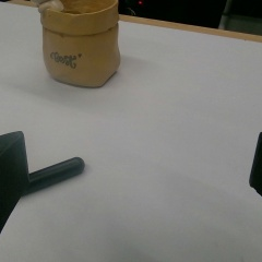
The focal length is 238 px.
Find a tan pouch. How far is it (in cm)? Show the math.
Location: (81, 46)
Edges: (43, 43), (117, 43)
Size in the image = 117 - 43 = 74 px
Physical size ≈ 7.6 cm
Depth = focal length × physical size / size in the image = 238 × 7.6 / 74 = 24.4 cm
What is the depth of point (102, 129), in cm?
20.7
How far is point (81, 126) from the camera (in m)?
0.211
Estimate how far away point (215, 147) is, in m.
0.186
